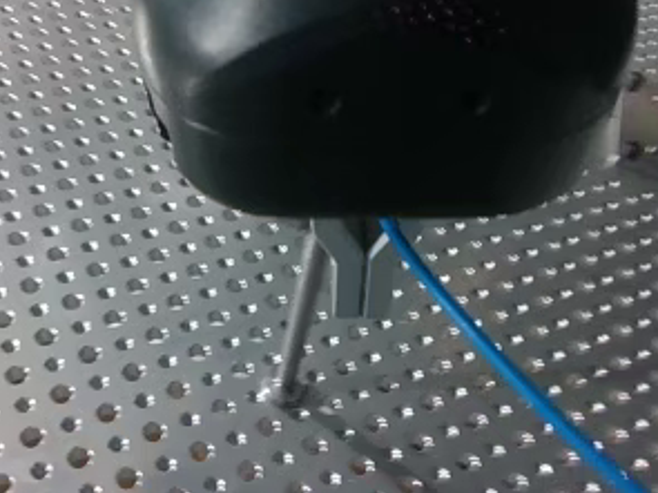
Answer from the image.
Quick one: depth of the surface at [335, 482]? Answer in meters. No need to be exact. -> 0.26
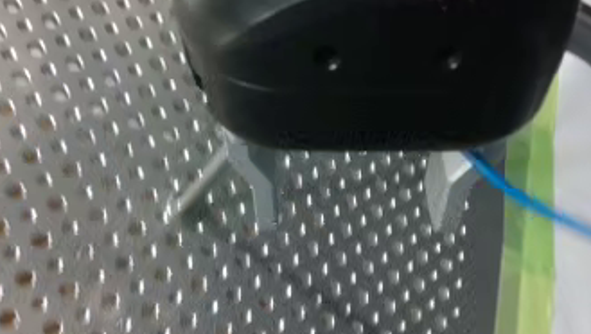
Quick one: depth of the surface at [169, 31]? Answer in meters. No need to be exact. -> 0.34
